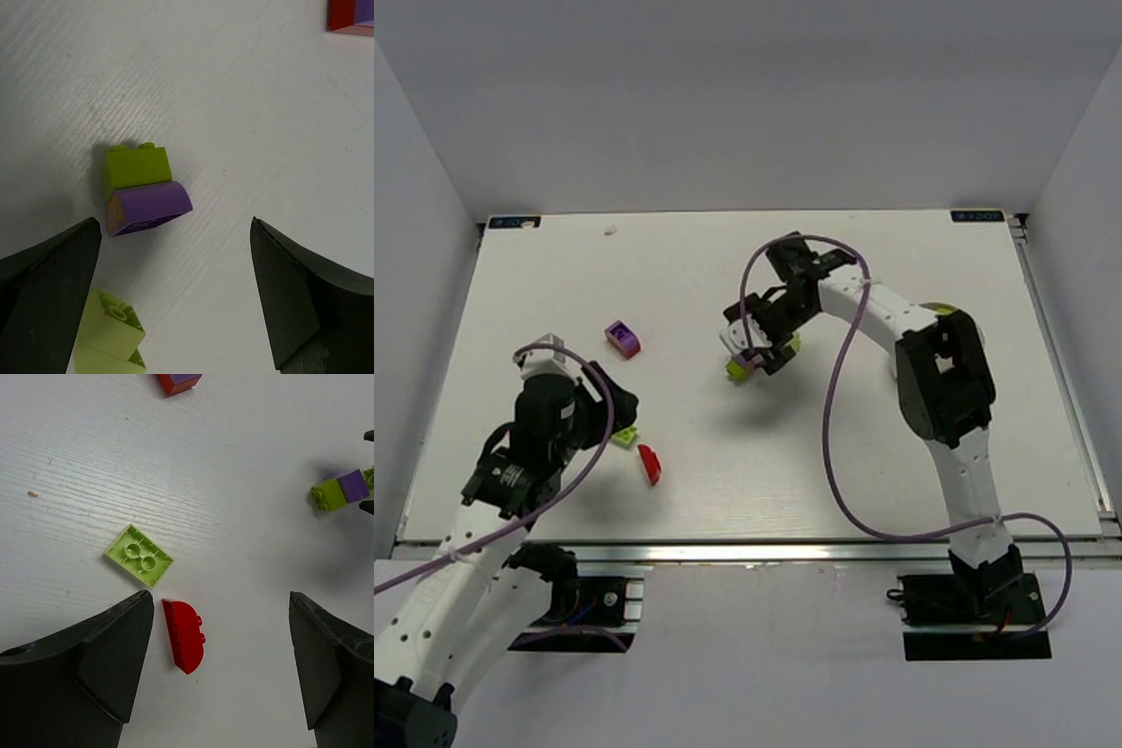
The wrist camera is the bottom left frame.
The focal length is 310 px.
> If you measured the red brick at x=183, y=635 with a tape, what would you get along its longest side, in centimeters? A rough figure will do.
6 cm
